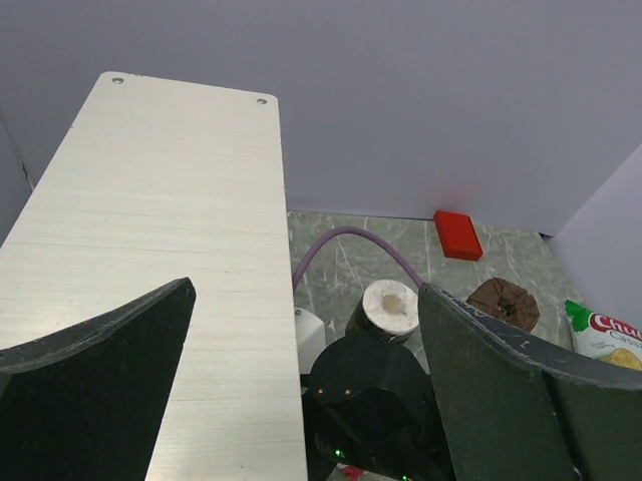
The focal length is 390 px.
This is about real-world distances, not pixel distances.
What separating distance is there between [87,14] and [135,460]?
2.130ft

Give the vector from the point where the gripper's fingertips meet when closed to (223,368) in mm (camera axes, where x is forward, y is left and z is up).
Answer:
(94, 54, -60)

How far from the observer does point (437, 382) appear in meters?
0.123

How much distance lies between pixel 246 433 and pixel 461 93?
27.37 inches

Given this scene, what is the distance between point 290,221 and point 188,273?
22.26 inches

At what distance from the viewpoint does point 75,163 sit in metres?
0.333

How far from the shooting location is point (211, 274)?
289mm

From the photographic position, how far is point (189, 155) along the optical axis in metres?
0.375

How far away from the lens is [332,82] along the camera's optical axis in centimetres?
68.1

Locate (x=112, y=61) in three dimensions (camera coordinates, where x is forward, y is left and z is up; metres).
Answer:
(0.605, 0.322, 0.283)

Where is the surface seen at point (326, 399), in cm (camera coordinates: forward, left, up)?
(25.1, -0.4, -10.0)

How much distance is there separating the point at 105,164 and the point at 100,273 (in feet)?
0.396

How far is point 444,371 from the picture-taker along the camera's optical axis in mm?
115

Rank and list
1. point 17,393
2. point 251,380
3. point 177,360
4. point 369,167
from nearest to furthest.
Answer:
point 17,393 → point 177,360 → point 251,380 → point 369,167

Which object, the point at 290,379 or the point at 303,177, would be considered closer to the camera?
the point at 290,379

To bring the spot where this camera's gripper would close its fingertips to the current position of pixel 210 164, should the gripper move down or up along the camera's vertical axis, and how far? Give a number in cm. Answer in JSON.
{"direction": "up", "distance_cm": 9.2}

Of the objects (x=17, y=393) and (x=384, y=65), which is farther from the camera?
(x=384, y=65)

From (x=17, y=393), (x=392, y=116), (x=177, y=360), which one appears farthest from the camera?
(x=392, y=116)

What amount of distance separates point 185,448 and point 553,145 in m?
0.888

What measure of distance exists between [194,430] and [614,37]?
84.9cm

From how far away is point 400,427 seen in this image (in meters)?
0.259

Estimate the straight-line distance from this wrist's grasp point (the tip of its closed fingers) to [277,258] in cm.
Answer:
16.6

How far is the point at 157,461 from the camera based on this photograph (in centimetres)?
20.3

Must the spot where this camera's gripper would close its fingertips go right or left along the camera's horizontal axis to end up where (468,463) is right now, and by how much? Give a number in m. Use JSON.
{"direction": "right", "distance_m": 0.043}

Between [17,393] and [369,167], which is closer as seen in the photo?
[17,393]

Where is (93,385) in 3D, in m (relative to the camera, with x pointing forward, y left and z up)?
(0.086, 0.050, -0.032)

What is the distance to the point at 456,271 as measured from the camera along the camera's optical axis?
85.3 cm
